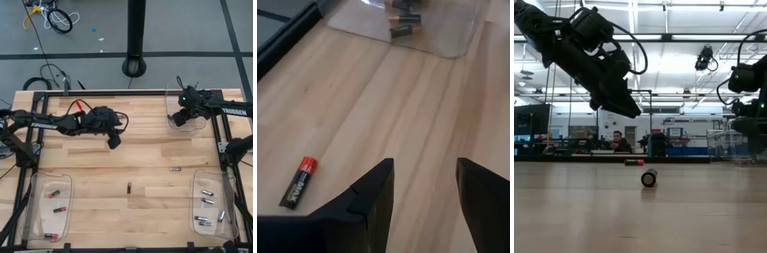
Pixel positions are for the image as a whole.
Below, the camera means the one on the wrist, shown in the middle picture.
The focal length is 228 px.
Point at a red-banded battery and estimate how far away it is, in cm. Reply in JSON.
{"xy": [300, 183], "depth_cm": 20.3}
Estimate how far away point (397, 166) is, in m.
0.23
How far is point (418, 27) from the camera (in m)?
0.34
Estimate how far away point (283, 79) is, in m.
0.29
